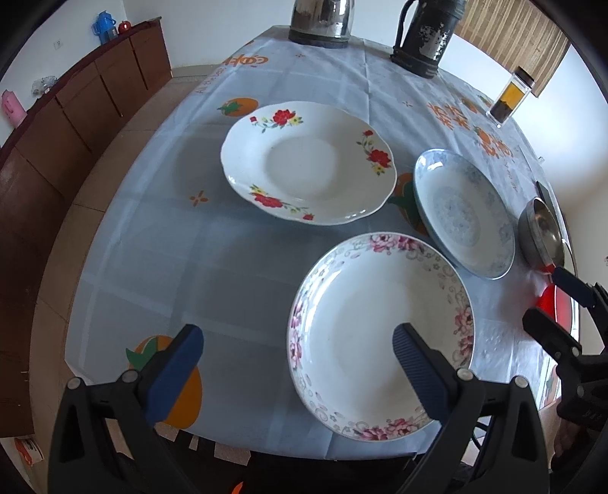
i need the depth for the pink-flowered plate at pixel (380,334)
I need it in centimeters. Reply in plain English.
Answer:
From the viewpoint of this photo, the pink-flowered plate at pixel (380,334) is 18.4 cm away.
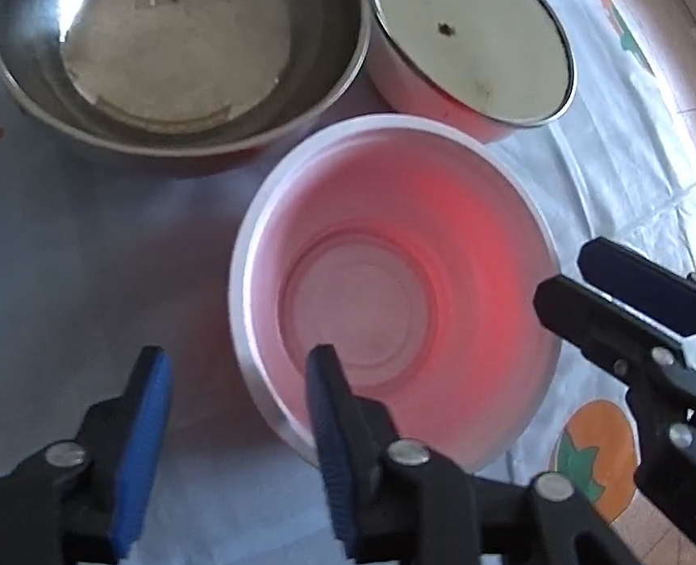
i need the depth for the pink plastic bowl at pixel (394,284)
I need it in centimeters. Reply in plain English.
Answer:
From the viewpoint of this photo, the pink plastic bowl at pixel (394,284) is 19.9 cm away.
